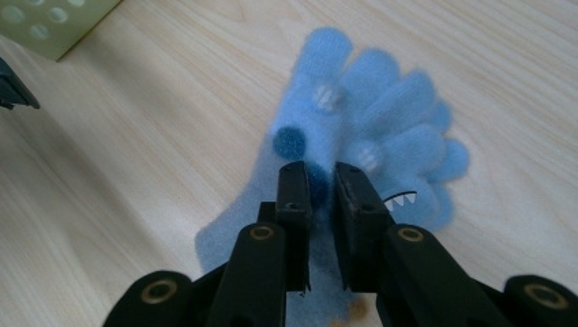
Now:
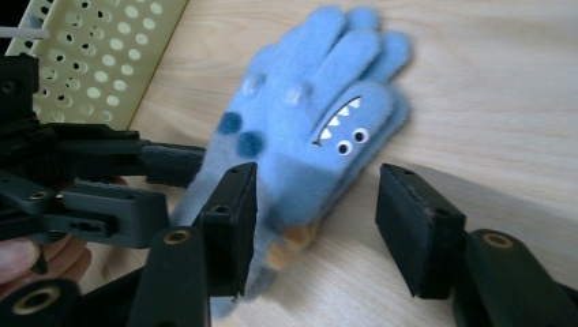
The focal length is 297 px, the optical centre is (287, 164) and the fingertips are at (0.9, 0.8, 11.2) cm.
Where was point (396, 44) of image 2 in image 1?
[456, 152]
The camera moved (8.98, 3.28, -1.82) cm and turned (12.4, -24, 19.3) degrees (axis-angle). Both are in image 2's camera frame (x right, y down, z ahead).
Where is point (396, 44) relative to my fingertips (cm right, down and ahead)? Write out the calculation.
In image 1: (456, 152)
Lens distortion: small
Without the rotation = (456, 152) rotated by (-12.4, 24, -19.3) degrees = (674, 118)
Disparity in x = 674 - 396 = 278 px
Pixels from centre = 674 - 287 = 387 px
Depth = (focal length * move right - pixels from centre * move ahead) / disparity = (297 * 8.98 - 387 * (-1.82)) / 278 = (2667.06 - (-704.34)) / 278 = 3371.4 / 278 = 12.1 cm
Right of the camera = (x - centre x) * depth / focal length = (396 - 287) * 12.1 / 297 = 4.4 cm
Down from the camera = (y - centre y) * depth / focal length = (44 - 164) * 12.1 / 297 = -4.9 cm
From the fingertips = (right, down, depth) - fingertips = (4.4, -4.9, 12.1) - (0.9, 0.8, 11.2) = (3.5, -5.7, 0.9) cm
Would closing now pinch that exact spot? no
